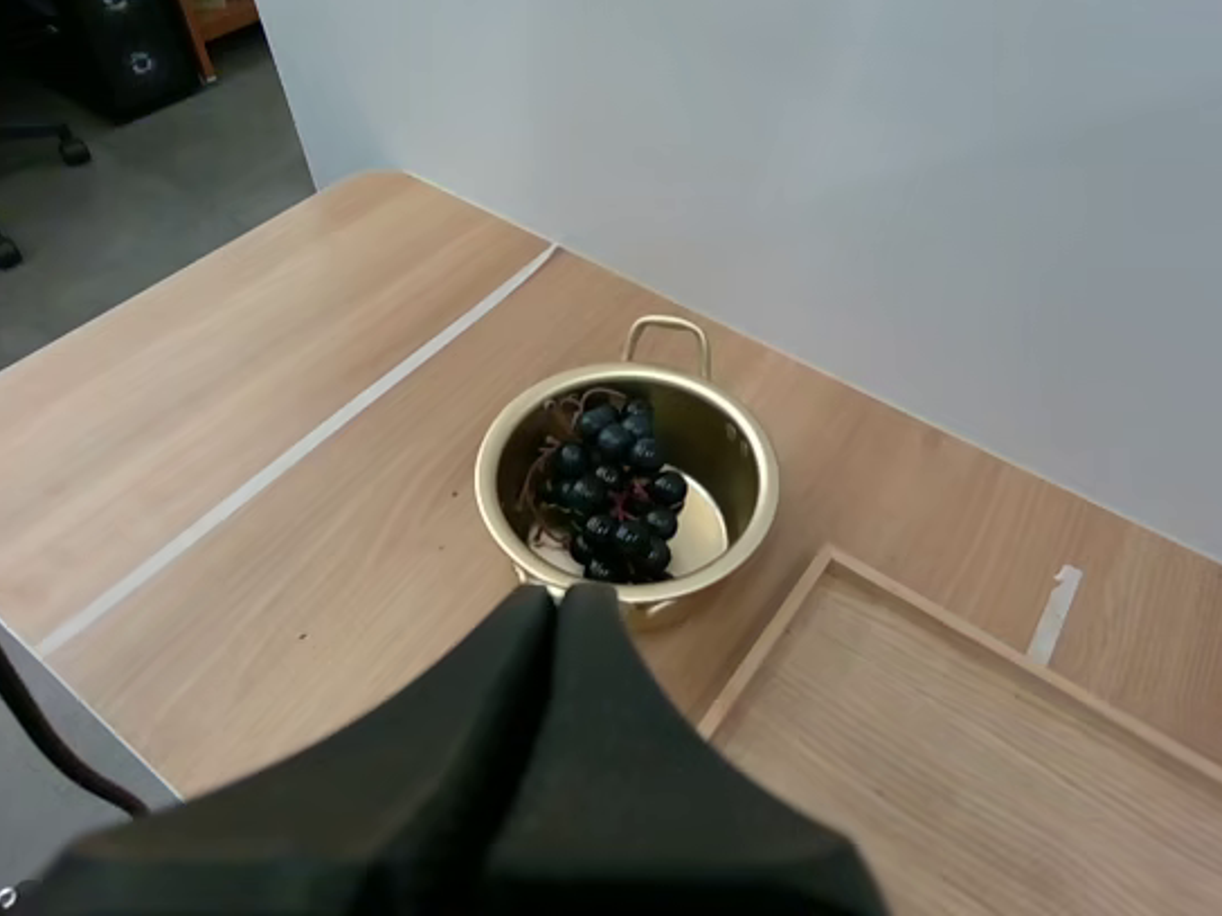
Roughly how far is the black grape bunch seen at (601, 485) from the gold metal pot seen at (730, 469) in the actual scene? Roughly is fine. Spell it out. eight centimetres
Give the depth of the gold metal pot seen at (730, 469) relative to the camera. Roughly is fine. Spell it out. fifty-three centimetres
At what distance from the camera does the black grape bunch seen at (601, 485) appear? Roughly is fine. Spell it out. forty-nine centimetres
